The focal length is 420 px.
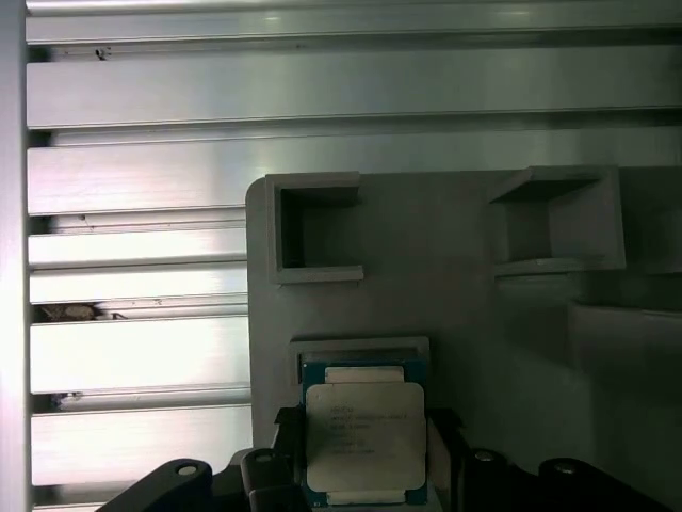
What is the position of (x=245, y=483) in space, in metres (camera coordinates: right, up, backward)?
(-0.022, -0.051, -0.096)

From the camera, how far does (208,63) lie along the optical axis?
19.3 centimetres

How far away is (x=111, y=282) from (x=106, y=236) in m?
0.021

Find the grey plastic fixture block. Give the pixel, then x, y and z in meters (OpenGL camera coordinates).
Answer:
(458, 277), at (0.052, -0.007, -0.185)

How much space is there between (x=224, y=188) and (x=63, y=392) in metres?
0.115

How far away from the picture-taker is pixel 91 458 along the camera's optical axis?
0.184 metres

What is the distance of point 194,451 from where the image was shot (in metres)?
0.185

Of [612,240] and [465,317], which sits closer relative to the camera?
[612,240]

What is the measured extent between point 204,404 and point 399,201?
0.410 ft

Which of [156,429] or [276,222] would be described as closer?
[276,222]

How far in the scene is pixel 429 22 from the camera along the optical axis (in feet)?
0.645

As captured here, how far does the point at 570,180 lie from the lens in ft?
0.502

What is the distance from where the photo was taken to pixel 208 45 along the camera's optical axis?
0.638 feet

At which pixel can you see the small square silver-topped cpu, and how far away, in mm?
(364, 443), 144 mm

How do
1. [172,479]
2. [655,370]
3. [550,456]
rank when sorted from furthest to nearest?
[550,456] → [655,370] → [172,479]

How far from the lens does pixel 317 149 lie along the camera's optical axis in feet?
0.631

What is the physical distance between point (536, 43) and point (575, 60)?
0.79 inches

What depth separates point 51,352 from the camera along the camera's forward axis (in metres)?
0.186

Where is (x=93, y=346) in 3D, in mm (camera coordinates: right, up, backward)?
(-111, -38, -187)
